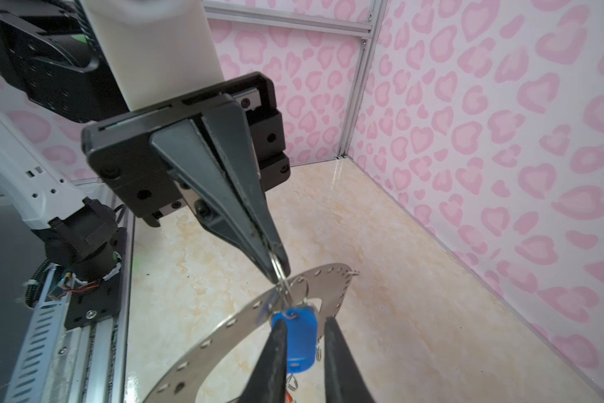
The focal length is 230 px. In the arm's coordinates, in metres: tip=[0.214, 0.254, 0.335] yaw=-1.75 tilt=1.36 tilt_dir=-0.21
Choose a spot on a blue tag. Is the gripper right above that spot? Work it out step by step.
Blue tag: pixel (303, 323)
Spot straight below the gripper: (298, 345)
Gap right in the picture ≈ 0.002 m
Gap up in the picture ≈ 0.007 m
Picture right, in the arm's axes = (cos(yaw), sin(yaw)) = (cos(-1.75), sin(-1.75)) = (-0.178, -0.984)
Picture up, in the arm's axes = (-sin(yaw), cos(yaw)) = (0.984, -0.178)
Move = gap right * picture right + gap up * picture up = 0.002 * (-0.178, -0.984) + 0.007 * (0.984, -0.178) = (0.007, -0.003) m
Target = tip + move = (0.214, 0.254) + (0.007, -0.003) = (0.221, 0.251) m
Distance to move = sqrt(0.007^2 + (-0.003)^2) = 0.008 m
Lined up (within 0.02 m)? 0.008 < 0.02, so yes
